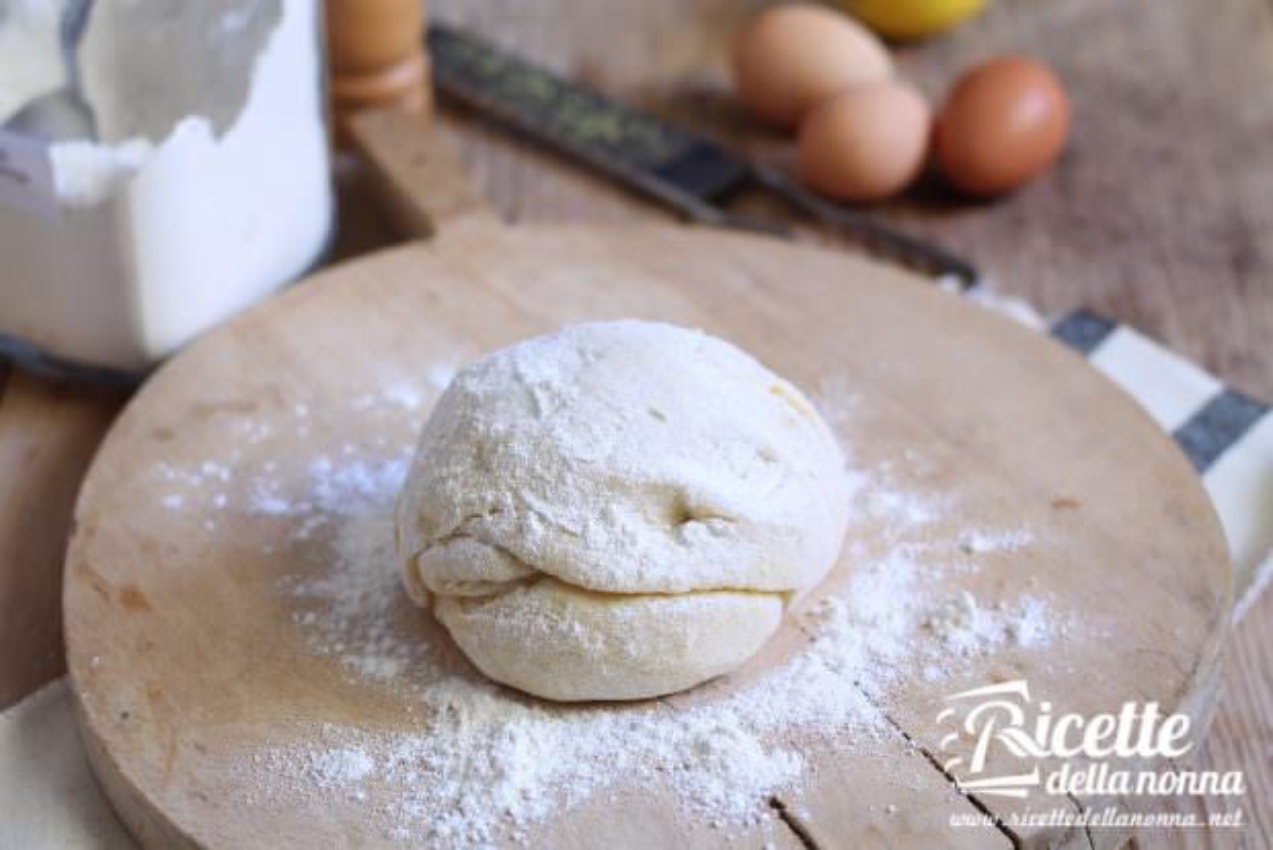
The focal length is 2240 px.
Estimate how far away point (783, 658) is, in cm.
60.1
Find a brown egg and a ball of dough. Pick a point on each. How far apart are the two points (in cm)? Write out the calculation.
Brown egg: at (1000, 126), depth ~ 80.9 cm
Ball of dough: at (619, 510), depth ~ 57.8 cm
Gap across the image ~ 18.8 cm
Depth gap = 80.9 - 57.8 = 23.1 cm
Distance = sqrt(gap across the image**2 + depth gap**2) = sqrt(18.8**2 + 23.1**2) = 29.8 cm
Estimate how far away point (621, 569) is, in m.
0.573
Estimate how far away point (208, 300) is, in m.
0.698
